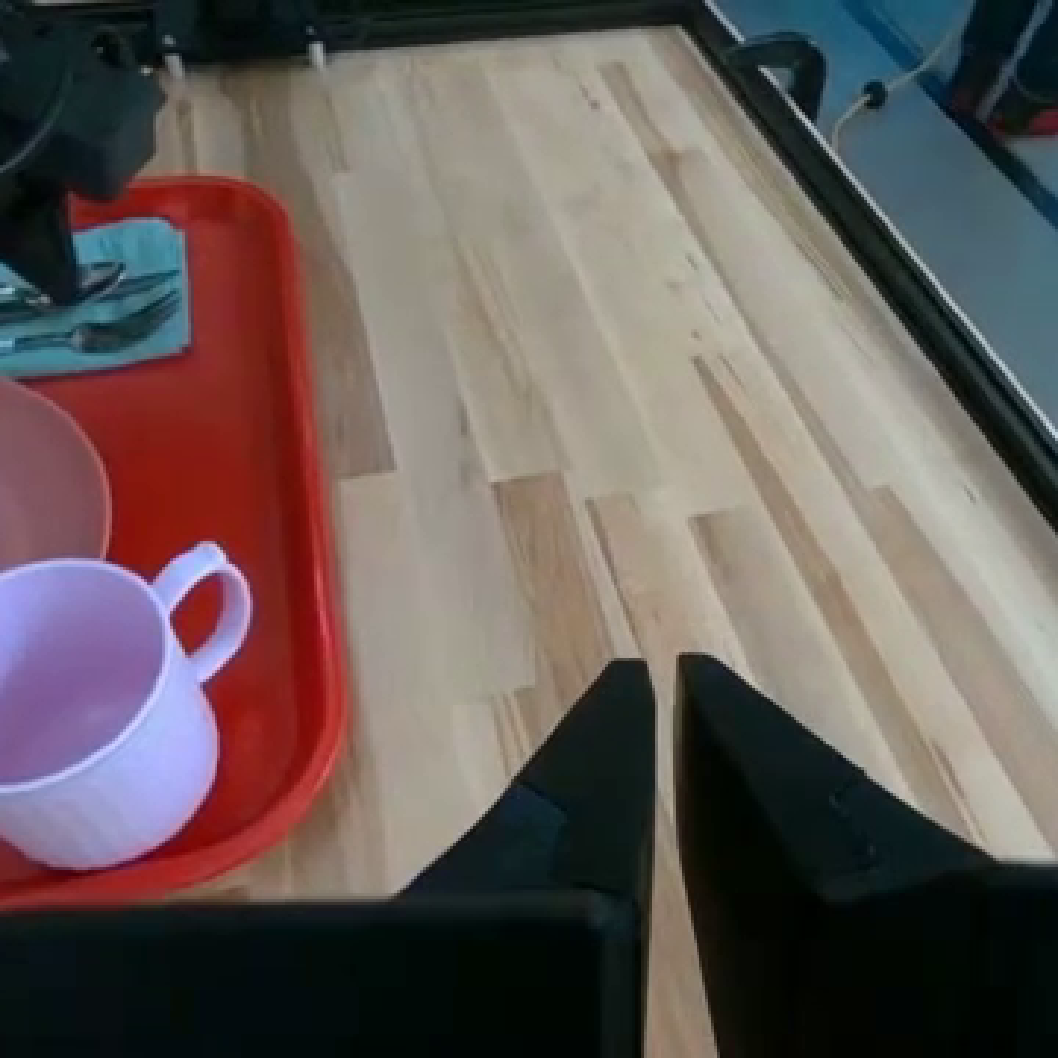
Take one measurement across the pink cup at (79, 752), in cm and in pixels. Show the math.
True size ≈ 10.8 cm
Edges: (57, 558), (93, 868)
Apparent size = sqrt((93 - 57)^2 + (868 - 558)^2) = 312 px
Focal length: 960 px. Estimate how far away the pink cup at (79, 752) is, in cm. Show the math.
Distance = focal length * true size / apparent size = 960 * 10.8 / 312 = 33.2 cm
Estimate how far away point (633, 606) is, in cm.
44.5
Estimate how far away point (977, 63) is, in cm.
257.8
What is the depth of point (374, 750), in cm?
39.3
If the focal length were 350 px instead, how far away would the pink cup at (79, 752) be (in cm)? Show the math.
Distance = focal length * true size / apparent size = 350 * 10.8 / 312 = 12.1 cm
